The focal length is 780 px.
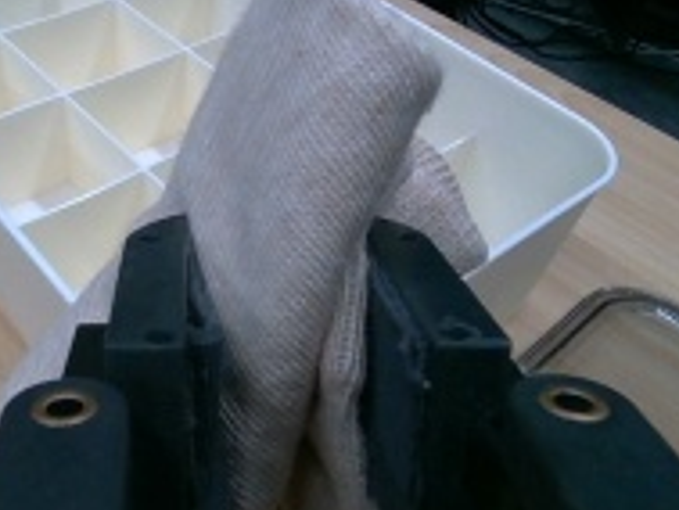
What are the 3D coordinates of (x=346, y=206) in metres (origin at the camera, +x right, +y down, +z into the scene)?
(0.001, -0.005, 0.086)

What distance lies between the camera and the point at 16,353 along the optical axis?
0.274 m

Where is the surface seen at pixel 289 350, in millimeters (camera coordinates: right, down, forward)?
(-6, 10, 84)

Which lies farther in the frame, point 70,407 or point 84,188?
point 84,188

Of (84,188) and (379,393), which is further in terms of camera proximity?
(84,188)

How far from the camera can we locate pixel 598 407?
0.071 meters

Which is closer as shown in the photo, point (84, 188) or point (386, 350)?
point (386, 350)

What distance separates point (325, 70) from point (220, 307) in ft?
0.096

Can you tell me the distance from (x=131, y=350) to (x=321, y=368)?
2.5cm

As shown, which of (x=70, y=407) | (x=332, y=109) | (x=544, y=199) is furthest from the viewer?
(x=544, y=199)

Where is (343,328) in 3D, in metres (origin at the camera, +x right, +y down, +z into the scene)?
(0.000, 0.008, 0.087)

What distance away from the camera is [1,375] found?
10.49 inches

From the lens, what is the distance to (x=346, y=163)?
0.086m

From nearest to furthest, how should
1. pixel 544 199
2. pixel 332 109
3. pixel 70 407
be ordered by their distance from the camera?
pixel 70 407 < pixel 332 109 < pixel 544 199

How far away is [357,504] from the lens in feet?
0.290

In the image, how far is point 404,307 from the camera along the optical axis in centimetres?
7.9

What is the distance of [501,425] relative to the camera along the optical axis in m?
0.072

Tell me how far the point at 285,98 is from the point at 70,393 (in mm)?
42

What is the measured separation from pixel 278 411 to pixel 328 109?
0.033 m

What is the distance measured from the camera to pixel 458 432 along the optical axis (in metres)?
0.075

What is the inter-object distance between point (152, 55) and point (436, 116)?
134mm

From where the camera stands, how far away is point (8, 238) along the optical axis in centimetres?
21.9

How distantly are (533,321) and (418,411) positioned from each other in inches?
10.61
